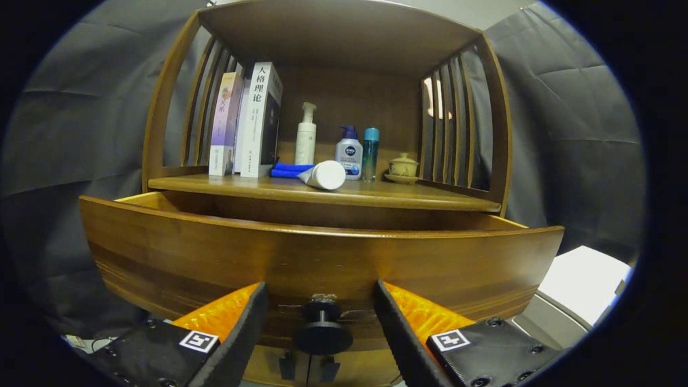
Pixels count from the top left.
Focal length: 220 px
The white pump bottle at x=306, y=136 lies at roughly 47.7 centimeters from the camera.
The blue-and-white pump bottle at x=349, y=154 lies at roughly 49.0 centimeters from the camera.
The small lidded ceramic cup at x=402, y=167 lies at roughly 52.1 centimeters from the camera.
